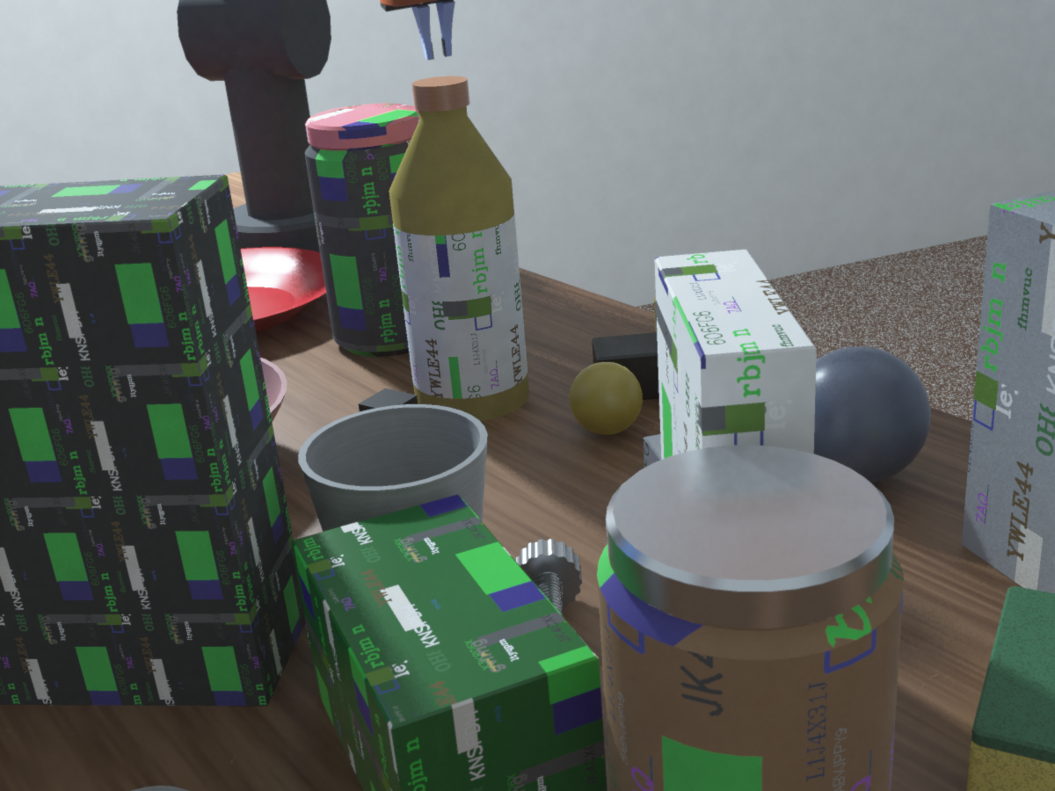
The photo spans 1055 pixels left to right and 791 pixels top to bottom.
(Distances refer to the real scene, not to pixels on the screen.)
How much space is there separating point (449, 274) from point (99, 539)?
26.8cm

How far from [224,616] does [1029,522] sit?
1.052ft

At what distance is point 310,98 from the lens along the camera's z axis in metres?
2.894

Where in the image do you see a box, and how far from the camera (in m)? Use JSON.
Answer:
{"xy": [447, 658], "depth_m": 0.370}

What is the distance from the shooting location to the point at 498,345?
26.66 inches

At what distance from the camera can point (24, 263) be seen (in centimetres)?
39.9

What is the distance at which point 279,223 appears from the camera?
38.49 inches

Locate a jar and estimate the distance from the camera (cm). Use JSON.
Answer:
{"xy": [750, 625], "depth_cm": 30.1}

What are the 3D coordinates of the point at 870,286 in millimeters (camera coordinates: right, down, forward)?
(975, -308, 3419)

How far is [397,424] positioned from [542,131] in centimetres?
269.6

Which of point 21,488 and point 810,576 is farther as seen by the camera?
point 21,488

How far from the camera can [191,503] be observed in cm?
43.2

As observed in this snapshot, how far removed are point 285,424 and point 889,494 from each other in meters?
0.342

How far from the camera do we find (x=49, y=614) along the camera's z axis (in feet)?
1.508

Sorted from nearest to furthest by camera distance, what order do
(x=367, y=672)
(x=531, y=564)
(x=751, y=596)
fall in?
1. (x=751, y=596)
2. (x=367, y=672)
3. (x=531, y=564)

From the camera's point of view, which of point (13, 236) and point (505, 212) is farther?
point (505, 212)

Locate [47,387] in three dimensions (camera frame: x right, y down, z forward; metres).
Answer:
(-0.167, -0.003, 0.418)

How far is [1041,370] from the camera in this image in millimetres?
463

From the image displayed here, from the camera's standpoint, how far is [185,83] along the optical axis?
9.131 ft
